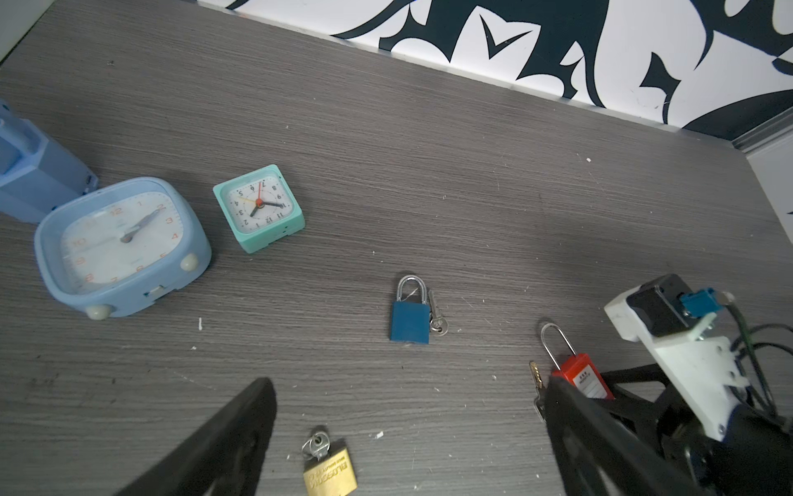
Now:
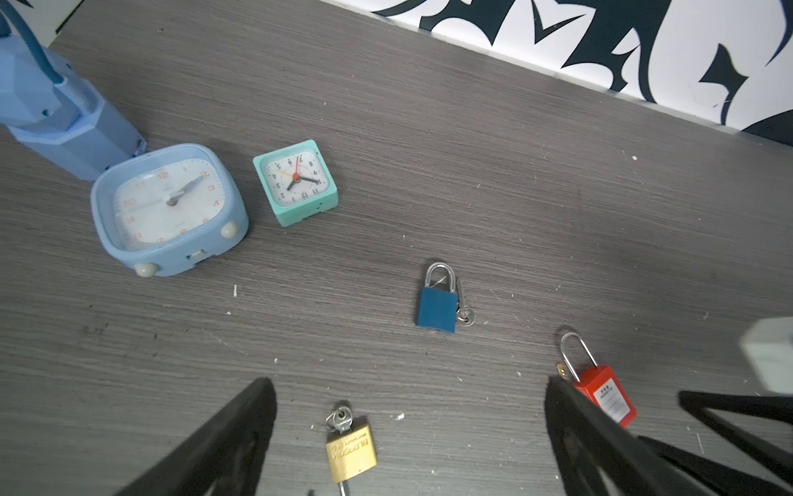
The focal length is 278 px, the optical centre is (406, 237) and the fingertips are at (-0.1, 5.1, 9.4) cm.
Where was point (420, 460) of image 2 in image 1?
[402, 477]
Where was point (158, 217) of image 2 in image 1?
[111, 256]
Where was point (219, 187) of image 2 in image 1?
[177, 219]
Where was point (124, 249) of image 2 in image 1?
[73, 292]
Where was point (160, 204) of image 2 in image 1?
[113, 242]
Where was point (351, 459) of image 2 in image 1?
[330, 485]
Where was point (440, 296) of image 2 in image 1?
[412, 309]
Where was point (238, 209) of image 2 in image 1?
[198, 240]
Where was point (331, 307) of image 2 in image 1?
[303, 331]
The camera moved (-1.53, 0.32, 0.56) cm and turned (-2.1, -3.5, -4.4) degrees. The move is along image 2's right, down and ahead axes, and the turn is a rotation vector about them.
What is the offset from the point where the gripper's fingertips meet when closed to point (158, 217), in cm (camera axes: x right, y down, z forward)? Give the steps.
In image 1: (111, 256)
Lens distortion: small
With the camera's turn undone = (111, 256) rotated by (2.1, 3.5, 4.4) degrees = (145, 224)
Shift in x = 145 - 158 = -13 px
Pixels from centre = 145 - 406 = -261 px
Depth = (focal length * move right - pixels from centre * move ahead) / shift = (278 * (-1.53) - (-261) * 0.56) / (-13) = (-425.34 - (-146.16)) / (-13) = -279.18 / (-13) = 21.5 cm
Right of the camera: about -19.4 cm
Down from the camera: about -1.4 cm
From the fingertips = (right, down, depth) - fingertips = (-19.4, -1.4, 21.5) - (-0.1, 5.1, 9.4) = (-19.3, -6.5, 12.1) cm
Between the fingers? no
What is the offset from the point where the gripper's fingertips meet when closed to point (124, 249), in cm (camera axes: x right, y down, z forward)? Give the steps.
In image 1: (73, 292)
Lens distortion: small
With the camera's turn undone = (73, 292) rotated by (2.1, 3.5, 4.4) degrees = (110, 255)
Shift in x = 110 - 124 = -14 px
Pixels from centre = 110 - 406 = -296 px
Depth = (focal length * move right - pixels from centre * move ahead) / shift = (278 * (-1.53) - (-296) * 0.56) / (-14) = (-425.34 - (-165.76)) / (-14) = -259.58 / (-14) = 18.5 cm
Right of the camera = (x - centre x) * depth / focal length = (124 - 406) * 18.5 / 278 = -18.8 cm
Down from the camera = (y - centre y) * depth / focal length = (249 - 237) * 18.5 / 278 = 0.8 cm
From the fingertips = (right, down, depth) - fingertips = (-18.8, 0.8, 18.5) - (-0.1, 5.1, 9.4) = (-18.7, -4.3, 9.1) cm
Between the fingers? no
